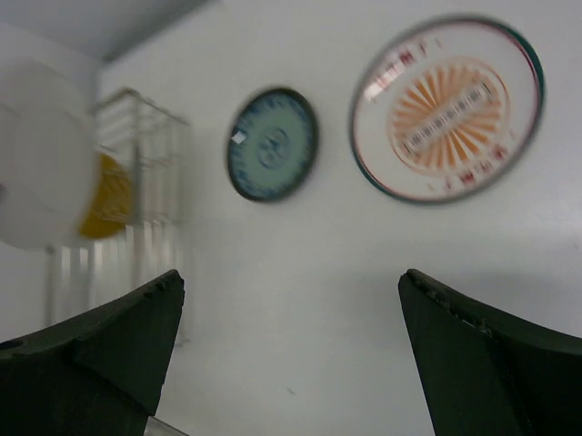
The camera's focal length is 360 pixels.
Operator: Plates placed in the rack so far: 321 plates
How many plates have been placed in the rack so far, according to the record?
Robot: 321 plates
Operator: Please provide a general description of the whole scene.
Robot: Two plates lie on a plain white surface, one small and teal and the other larger and white with an orange design. On the left stands a light-coloured rack, with a white item and a yellow item at it. Two dark gripper fingers extend into view from the lower corners.
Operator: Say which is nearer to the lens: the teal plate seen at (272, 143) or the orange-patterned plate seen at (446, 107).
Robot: orange-patterned plate
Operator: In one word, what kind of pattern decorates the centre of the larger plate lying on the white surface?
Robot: Sunburst
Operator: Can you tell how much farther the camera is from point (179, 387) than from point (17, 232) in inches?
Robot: 10.1
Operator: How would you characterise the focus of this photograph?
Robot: The image is rather soft, and the items on the left are especially blurred.
